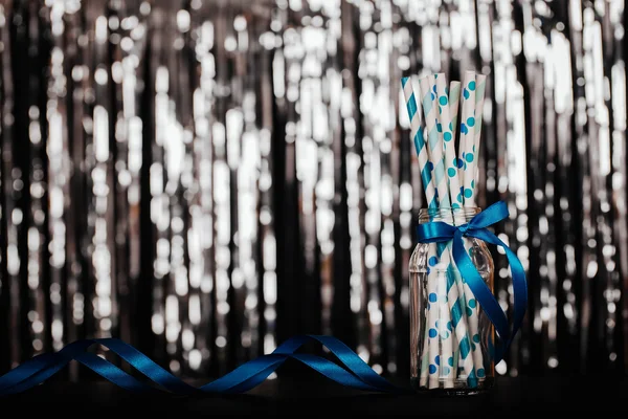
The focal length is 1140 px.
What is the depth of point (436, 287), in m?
0.740
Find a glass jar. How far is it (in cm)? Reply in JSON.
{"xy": [449, 314], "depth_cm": 73.5}
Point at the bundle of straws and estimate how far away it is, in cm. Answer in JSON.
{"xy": [446, 194], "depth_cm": 74.9}
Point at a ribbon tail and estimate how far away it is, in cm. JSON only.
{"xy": [479, 289], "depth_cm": 71.7}
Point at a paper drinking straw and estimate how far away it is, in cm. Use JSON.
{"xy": [443, 203], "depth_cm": 74.9}
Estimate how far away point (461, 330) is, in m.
0.732
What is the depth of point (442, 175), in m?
0.751
